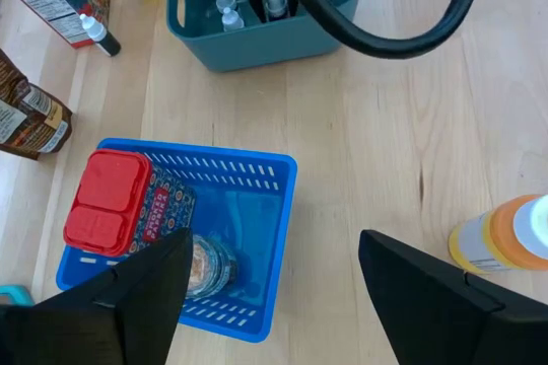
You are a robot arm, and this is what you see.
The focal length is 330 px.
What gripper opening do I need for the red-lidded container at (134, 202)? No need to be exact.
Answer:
Approx. 86 millimetres.
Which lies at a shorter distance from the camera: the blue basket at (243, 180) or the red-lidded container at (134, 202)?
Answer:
The red-lidded container.
